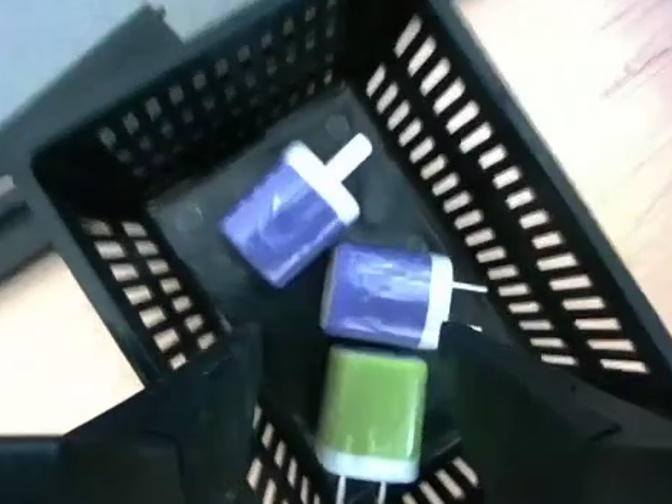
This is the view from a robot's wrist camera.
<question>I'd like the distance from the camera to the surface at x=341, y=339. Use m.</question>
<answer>Somewhere near 0.145 m.</answer>
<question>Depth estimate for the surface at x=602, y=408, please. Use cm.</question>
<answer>The camera is 6.7 cm from the surface at x=602, y=408.</answer>
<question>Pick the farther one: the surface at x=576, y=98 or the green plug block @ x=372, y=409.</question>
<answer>The surface at x=576, y=98 is farther.</answer>
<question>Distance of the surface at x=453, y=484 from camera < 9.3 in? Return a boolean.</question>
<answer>True</answer>
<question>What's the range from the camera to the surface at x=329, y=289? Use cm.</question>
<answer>Roughly 12.9 cm from the viewpoint.</answer>
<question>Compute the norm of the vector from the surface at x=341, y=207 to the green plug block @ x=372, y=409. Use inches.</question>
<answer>It comes to 2.1 in.</answer>
